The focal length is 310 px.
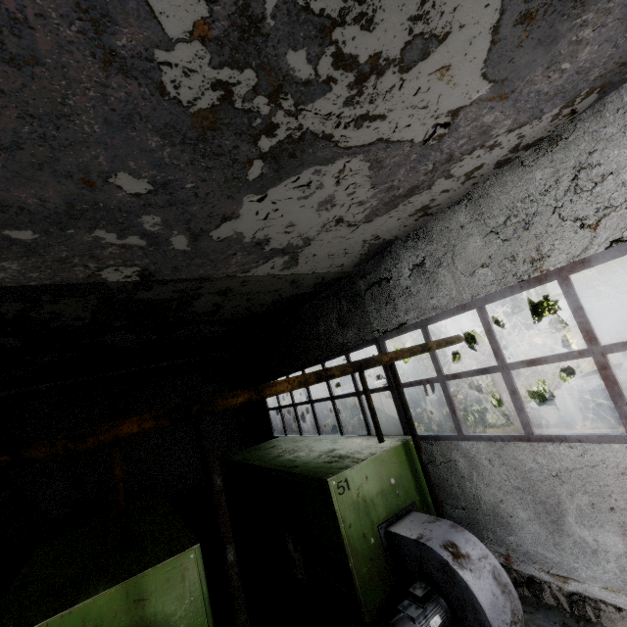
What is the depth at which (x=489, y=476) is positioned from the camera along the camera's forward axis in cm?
578

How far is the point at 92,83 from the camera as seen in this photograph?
2254 millimetres

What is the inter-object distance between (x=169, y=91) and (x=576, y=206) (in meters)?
5.12

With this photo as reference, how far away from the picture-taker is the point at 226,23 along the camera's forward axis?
212 cm

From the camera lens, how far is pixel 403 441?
228 inches

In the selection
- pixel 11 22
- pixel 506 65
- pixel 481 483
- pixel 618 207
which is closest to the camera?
pixel 11 22

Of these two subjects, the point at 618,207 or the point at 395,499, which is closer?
the point at 618,207

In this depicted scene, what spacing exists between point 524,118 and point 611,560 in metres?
6.18

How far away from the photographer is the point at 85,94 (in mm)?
2311

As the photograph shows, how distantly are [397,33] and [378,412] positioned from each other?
59.1ft

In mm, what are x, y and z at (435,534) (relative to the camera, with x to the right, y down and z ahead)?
(1761, 3190, 4527)

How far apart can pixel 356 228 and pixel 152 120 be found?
3.76 meters

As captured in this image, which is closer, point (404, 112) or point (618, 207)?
point (404, 112)

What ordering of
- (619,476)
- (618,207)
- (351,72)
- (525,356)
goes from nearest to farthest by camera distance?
1. (351,72)
2. (618,207)
3. (619,476)
4. (525,356)

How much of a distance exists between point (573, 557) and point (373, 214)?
6.23 m

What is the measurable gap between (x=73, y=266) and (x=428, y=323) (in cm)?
624

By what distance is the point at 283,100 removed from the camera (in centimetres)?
280

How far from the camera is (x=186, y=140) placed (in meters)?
2.93

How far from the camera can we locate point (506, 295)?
5238 mm

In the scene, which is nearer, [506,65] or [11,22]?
[11,22]

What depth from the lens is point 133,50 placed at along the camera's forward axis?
6.97ft

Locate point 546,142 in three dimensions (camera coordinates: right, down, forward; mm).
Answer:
(3363, -2471, 4531)

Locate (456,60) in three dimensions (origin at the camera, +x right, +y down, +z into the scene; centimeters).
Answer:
(131, -232, 288)
